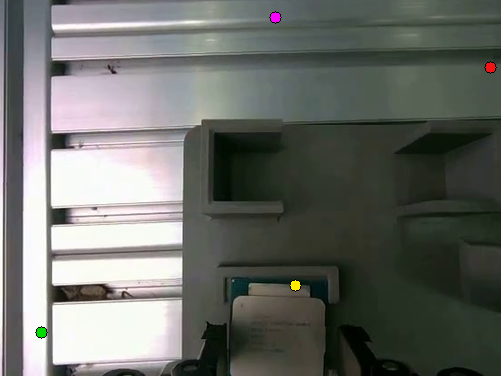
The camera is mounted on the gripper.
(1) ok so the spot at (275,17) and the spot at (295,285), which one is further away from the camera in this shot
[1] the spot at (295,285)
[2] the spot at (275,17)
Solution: 2
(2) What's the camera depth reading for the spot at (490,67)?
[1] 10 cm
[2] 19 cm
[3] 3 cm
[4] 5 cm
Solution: 2
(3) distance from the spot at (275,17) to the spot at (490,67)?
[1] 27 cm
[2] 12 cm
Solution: 2
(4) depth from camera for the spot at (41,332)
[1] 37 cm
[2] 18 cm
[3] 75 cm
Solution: 2
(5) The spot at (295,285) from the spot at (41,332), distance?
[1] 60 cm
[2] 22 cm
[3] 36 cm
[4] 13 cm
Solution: 4
